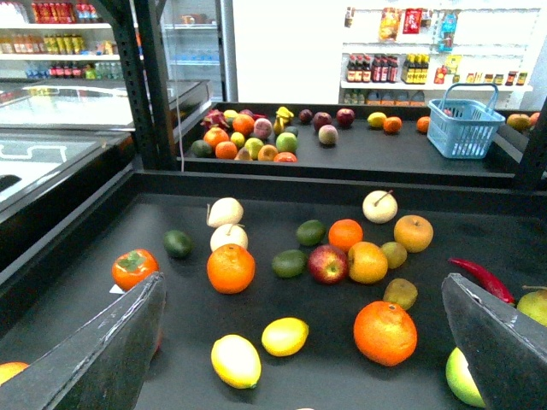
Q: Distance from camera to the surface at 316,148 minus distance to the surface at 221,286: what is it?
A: 730 mm
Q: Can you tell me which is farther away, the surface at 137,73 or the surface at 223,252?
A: The surface at 137,73
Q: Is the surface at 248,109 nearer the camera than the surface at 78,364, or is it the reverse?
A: The surface at 78,364
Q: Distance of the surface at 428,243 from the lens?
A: 780 mm
